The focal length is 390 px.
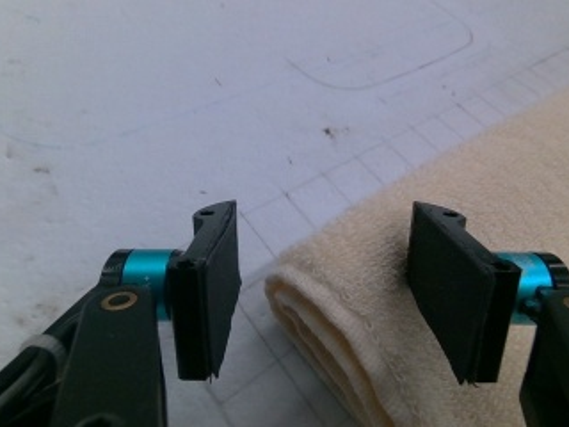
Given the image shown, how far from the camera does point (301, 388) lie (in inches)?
4.21

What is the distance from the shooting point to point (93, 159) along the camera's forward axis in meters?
0.14

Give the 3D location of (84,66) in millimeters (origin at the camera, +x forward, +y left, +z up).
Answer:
(171, 90, 66)

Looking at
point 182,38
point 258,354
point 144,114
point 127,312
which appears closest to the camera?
point 127,312

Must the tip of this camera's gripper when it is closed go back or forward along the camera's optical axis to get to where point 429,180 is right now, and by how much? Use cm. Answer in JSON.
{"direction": "forward", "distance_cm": 2.5}

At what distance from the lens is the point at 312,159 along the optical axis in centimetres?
16.0

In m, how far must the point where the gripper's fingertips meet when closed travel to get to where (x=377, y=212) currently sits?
0.02

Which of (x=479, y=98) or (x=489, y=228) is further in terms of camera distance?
(x=479, y=98)

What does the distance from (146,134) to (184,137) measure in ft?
0.05

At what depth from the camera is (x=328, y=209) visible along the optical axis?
14.5cm

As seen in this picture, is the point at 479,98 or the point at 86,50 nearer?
the point at 86,50

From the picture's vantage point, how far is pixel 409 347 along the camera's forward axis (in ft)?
0.28

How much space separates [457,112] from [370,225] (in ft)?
0.40

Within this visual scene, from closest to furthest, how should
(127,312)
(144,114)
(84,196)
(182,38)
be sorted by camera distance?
1. (127,312)
2. (84,196)
3. (144,114)
4. (182,38)

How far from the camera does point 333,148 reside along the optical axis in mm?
166

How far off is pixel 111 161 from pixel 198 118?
0.04 meters

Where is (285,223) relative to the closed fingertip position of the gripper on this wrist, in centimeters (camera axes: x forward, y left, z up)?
(2.6, 1.0, 0.3)

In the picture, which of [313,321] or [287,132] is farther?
[287,132]

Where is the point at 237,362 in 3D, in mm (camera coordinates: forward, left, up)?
(108, 13, -42)

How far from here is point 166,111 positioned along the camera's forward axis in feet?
0.54

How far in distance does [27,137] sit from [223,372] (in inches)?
4.45

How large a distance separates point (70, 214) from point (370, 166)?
11.5 centimetres

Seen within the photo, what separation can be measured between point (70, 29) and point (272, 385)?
188 millimetres

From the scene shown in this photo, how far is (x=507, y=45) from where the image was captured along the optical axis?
0.863ft

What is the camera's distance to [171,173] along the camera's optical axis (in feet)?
0.47

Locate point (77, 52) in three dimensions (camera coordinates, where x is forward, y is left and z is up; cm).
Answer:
(17.6, 9.6, 7.4)

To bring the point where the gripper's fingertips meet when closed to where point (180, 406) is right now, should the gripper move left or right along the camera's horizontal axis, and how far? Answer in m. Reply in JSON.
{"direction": "left", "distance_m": 0.038}
